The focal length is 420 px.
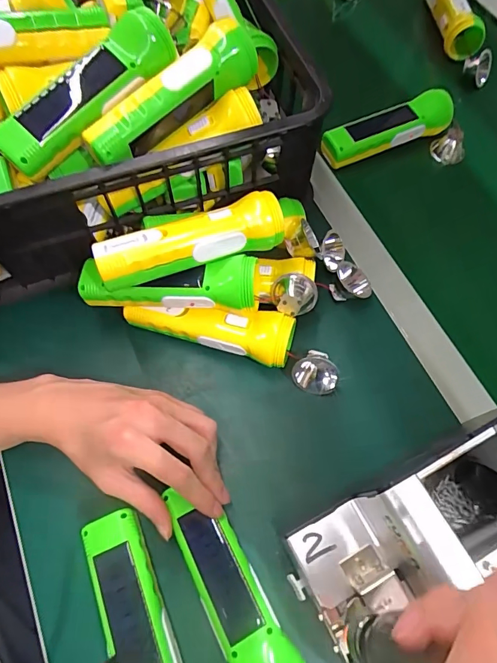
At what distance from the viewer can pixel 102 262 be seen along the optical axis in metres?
0.341

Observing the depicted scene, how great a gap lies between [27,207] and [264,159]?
0.228 m

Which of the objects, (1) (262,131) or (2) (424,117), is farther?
(2) (424,117)

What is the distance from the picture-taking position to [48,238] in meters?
0.390

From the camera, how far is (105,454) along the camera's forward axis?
1.055 feet

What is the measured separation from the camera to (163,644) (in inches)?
11.68

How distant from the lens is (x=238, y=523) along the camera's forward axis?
0.365m

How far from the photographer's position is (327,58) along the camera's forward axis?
2.749 feet

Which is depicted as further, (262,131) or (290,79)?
(290,79)

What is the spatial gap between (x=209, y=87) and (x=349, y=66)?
2.016 ft

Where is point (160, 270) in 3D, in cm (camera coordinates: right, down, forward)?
(-7.5, -5.2, 35.9)

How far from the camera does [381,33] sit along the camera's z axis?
775 millimetres

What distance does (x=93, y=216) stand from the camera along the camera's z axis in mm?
425

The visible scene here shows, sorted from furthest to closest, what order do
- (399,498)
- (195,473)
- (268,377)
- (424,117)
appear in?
(424,117) > (268,377) > (195,473) > (399,498)

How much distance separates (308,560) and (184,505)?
109 mm

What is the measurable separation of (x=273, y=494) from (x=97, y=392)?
17.7cm

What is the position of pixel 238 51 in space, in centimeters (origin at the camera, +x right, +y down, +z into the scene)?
(-0.9, -24.4, 36.7)

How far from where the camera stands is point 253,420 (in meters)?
0.397

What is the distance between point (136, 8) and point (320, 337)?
332 millimetres

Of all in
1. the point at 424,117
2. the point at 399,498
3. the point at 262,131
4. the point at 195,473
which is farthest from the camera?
the point at 424,117

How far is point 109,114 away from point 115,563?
0.353 m

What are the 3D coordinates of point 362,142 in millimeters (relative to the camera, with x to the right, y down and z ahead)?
(137, -226, 504)

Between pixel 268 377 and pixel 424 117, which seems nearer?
pixel 268 377
